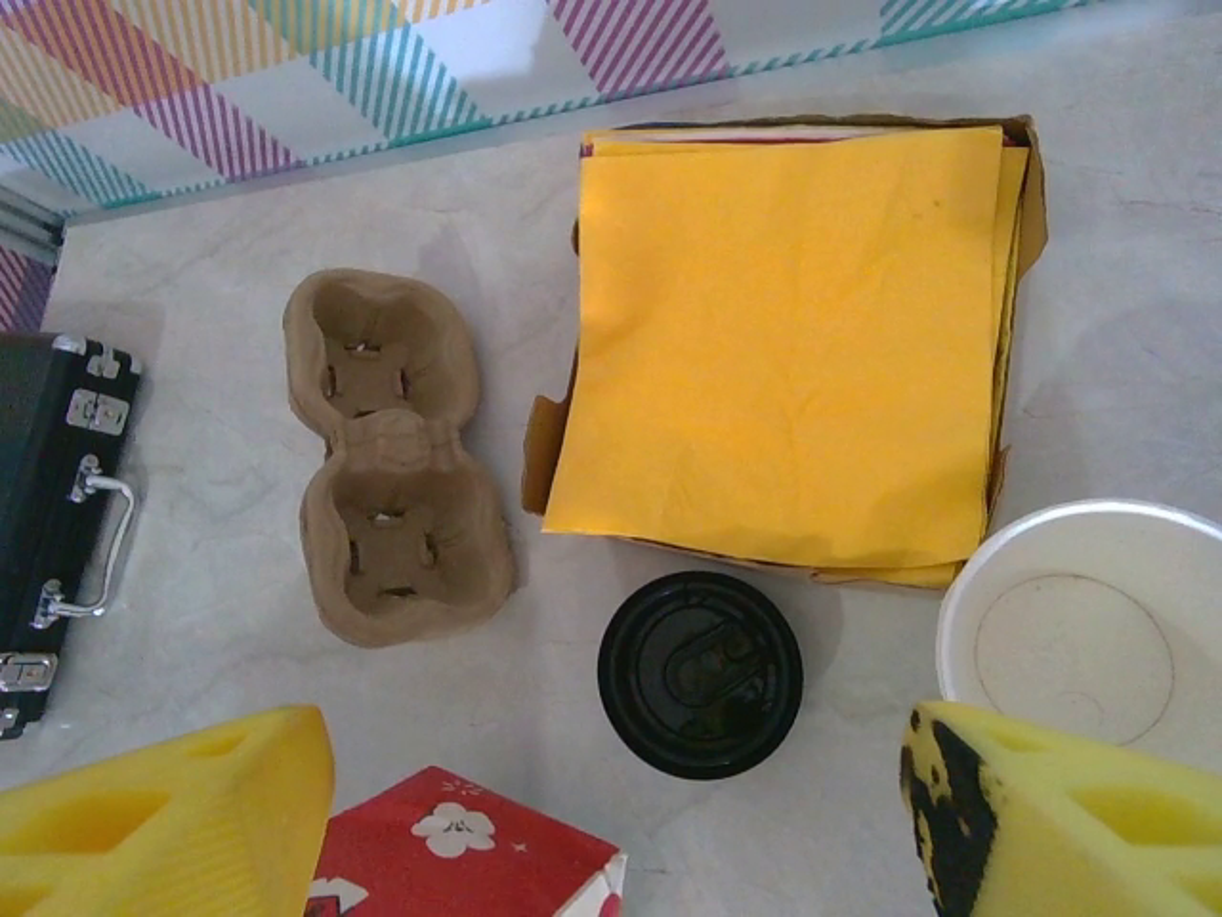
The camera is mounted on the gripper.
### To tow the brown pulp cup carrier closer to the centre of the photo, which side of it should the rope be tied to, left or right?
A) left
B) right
B

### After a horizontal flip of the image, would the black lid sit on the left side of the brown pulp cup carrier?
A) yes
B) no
A

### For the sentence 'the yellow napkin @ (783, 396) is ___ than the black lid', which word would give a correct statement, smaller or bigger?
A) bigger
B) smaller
A

